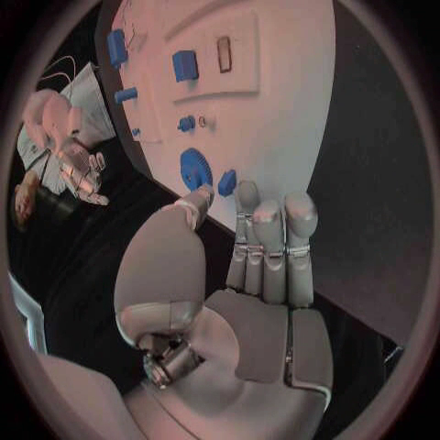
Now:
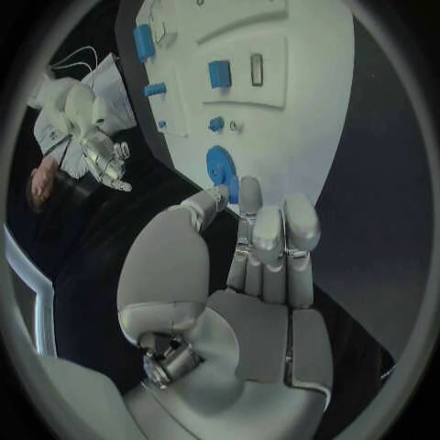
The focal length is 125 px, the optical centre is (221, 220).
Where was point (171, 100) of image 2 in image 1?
[143, 104]
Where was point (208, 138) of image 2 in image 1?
[180, 141]
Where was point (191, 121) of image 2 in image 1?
[163, 125]
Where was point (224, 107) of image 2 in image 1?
[193, 103]
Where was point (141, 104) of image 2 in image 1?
[117, 111]
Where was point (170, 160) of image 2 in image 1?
[148, 170]
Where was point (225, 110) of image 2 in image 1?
[194, 106]
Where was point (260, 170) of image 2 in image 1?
[237, 169]
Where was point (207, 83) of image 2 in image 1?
[173, 79]
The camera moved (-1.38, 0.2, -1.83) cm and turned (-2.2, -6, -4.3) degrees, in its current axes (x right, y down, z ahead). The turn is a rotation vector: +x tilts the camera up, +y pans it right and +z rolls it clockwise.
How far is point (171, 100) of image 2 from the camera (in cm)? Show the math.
Match in image 1: (143, 104)
Lens distortion: too large to triangulate
Depth by eye ≈ 17.3 cm
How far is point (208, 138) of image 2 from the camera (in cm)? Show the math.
Match in image 1: (180, 141)
Lens distortion: too large to triangulate
Depth by eye ≈ 18.6 cm
